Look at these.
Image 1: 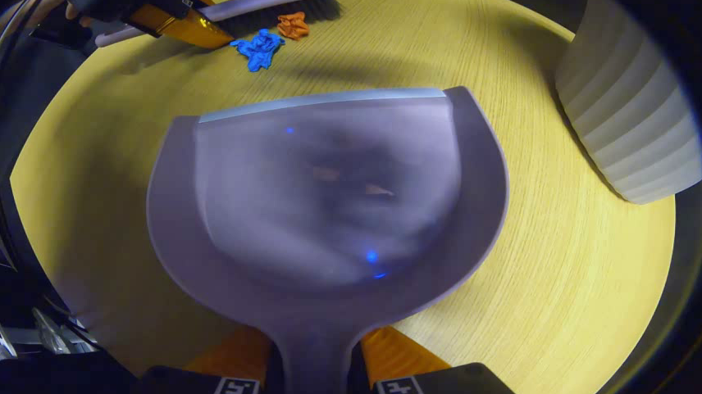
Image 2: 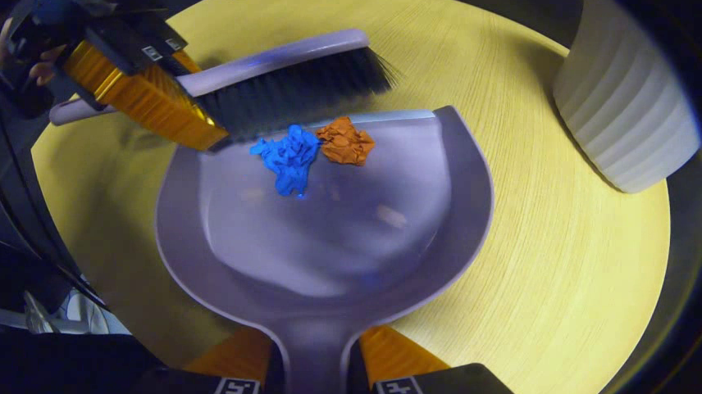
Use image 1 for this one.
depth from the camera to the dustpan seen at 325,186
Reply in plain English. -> About 15.4cm from the camera.
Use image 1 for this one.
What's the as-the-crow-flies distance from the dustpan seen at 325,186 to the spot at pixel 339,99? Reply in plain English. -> About 6.5cm, straight-line.
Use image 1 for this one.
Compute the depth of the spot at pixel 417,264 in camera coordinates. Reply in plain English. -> 14.0cm.
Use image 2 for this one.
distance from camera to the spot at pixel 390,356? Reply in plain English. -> I'd estimate 8.7cm.
